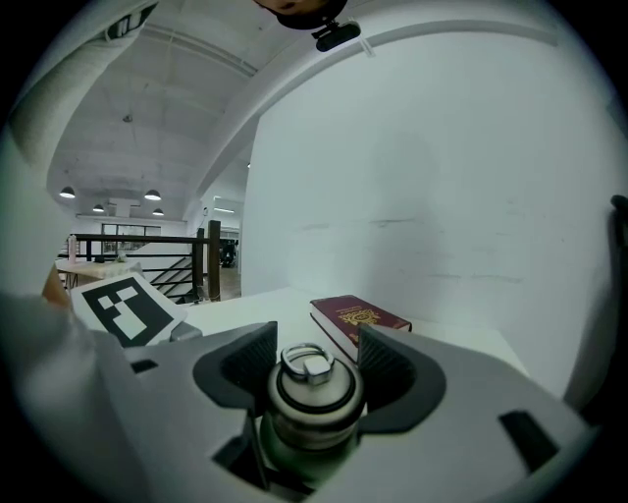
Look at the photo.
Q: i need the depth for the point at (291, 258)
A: 69.5 cm.
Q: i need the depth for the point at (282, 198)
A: 75.3 cm.
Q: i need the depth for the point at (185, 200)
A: 343.6 cm.
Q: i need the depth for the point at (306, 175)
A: 64.5 cm.
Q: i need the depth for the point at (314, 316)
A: 38.3 cm.
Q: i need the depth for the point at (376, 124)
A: 43.5 cm.
